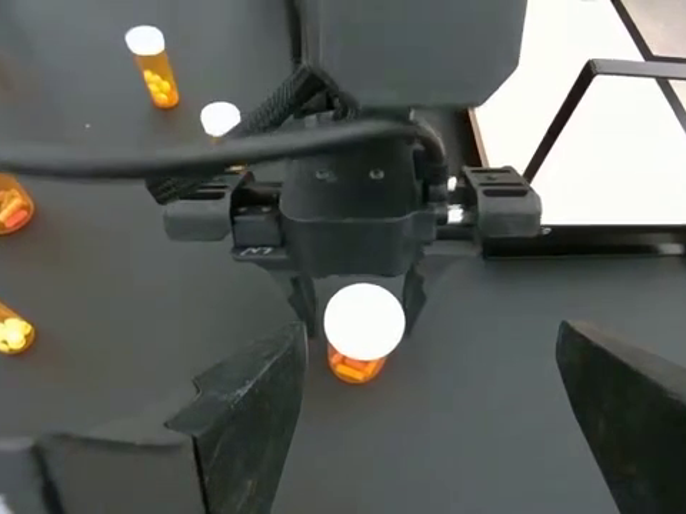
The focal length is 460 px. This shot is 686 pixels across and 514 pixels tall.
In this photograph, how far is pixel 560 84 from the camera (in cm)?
40.9

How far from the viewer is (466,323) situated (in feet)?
1.096

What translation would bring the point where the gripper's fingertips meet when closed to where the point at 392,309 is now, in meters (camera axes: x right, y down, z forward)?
(0.008, 0.011, 0.159)

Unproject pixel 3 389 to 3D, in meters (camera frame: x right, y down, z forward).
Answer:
(-0.204, 0.080, 0.298)

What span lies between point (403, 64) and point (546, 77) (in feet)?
1.183

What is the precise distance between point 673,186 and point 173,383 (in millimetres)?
405

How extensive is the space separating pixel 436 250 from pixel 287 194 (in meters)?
0.090

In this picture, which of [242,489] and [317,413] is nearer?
[242,489]

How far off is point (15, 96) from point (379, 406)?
39.6 cm

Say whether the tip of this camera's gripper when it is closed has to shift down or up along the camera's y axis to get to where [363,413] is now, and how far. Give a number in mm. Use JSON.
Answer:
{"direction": "down", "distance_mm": 83}

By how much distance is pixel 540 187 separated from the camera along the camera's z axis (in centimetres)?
34.5

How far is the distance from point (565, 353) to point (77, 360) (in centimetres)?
30.5

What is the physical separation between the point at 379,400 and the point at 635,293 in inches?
9.02

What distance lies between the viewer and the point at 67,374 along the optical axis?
30.4cm

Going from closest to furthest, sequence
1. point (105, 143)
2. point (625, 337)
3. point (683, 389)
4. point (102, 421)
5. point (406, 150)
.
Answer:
1. point (683, 389)
2. point (406, 150)
3. point (102, 421)
4. point (625, 337)
5. point (105, 143)

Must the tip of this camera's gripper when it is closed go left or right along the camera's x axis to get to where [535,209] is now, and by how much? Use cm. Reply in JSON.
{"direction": "right", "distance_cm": 6.8}

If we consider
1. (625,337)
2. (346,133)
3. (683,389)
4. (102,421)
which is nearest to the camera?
(683,389)

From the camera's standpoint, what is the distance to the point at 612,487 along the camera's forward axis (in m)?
0.081

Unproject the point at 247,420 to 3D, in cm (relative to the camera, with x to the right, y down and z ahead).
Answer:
(-1.4, 2.5, 7.3)

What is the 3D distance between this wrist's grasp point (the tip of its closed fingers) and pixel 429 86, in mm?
65

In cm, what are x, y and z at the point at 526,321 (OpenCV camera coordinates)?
(13.9, 4.9, 33.7)

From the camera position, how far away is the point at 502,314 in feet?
1.112

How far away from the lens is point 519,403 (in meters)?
0.307

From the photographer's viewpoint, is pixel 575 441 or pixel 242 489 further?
pixel 575 441

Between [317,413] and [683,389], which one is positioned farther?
[317,413]

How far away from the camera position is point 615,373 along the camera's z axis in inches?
3.08

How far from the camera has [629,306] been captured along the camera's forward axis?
348 mm
